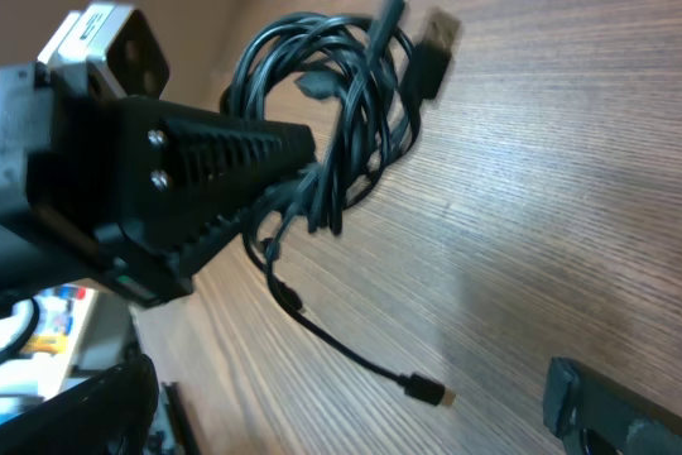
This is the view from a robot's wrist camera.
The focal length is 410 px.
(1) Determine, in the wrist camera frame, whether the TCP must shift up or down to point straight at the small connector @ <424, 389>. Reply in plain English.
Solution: The gripper should go down.
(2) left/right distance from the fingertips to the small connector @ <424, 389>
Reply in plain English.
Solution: 4.3 cm to the right, approximately.
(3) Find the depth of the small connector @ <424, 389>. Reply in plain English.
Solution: The small connector @ <424, 389> sits about 26.2 cm away.
